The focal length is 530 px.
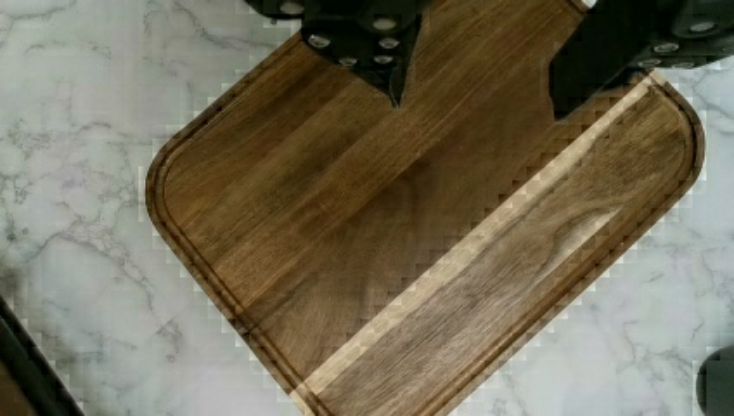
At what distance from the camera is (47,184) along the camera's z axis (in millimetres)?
456

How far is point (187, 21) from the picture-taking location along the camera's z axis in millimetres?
473

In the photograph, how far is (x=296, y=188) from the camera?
1.422 ft

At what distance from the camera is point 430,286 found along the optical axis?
416 millimetres

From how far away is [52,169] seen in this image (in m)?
0.457

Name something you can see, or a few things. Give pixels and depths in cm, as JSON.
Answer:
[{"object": "dark wooden tray", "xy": [416, 234], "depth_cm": 42.3}]

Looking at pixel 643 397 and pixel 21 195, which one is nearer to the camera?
pixel 643 397

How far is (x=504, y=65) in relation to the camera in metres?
0.443

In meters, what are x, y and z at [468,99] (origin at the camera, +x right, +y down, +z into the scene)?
(0.077, -0.084, 0.439)

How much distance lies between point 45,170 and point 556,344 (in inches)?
17.52

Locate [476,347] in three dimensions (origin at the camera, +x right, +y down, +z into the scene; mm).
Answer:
(78, 111, 408)

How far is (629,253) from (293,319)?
0.269 metres

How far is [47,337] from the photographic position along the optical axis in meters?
0.436

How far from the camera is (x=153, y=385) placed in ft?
1.402

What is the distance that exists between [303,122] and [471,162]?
14.2cm

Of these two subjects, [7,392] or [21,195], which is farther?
[21,195]

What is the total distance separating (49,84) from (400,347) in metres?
0.379

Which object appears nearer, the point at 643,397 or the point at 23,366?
the point at 23,366
